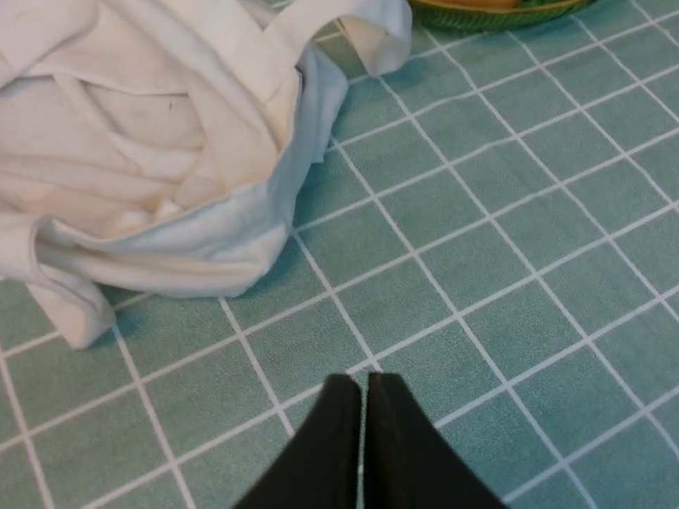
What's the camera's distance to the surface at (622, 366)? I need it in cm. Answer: roughly 29.0 centimeters
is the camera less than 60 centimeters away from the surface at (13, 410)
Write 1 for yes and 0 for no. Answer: 1
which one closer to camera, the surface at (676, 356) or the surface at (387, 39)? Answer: the surface at (676, 356)
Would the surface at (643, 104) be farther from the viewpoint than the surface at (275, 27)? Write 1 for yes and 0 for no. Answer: 1
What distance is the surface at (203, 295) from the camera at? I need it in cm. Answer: roughly 28.5 centimeters
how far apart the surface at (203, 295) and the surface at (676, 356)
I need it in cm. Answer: roughly 21.9 centimeters
